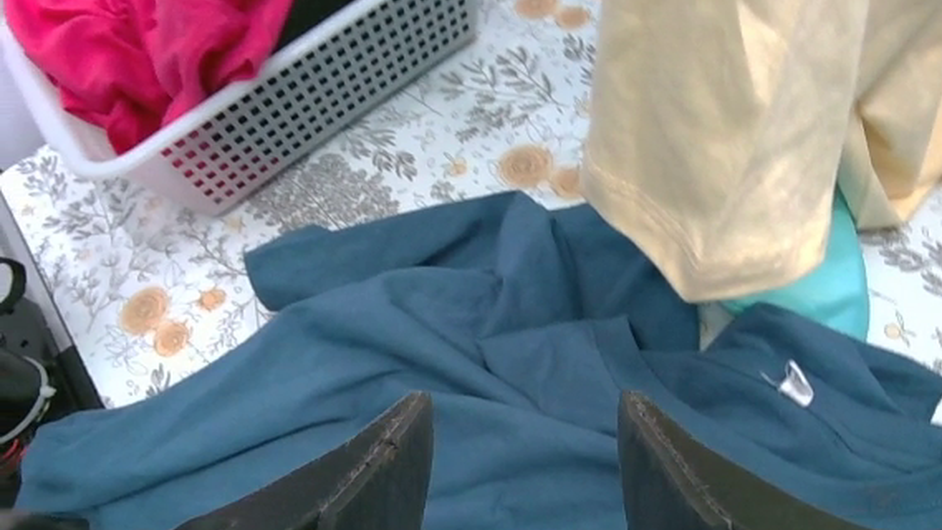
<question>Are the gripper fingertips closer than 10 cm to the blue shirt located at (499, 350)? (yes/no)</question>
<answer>No</answer>
